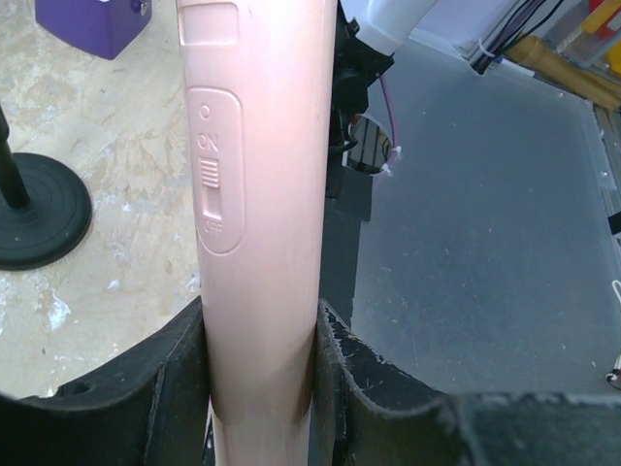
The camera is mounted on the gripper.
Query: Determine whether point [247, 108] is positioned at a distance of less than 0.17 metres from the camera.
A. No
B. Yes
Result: B
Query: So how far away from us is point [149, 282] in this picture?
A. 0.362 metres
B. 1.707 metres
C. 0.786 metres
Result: A
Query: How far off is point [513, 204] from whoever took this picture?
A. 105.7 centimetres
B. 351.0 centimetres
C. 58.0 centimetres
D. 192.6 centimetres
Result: C
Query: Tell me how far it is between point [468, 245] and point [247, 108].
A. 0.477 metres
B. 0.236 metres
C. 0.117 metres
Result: A
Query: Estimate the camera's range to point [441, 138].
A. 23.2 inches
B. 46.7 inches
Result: A
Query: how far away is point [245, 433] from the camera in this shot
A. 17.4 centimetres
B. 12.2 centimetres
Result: B
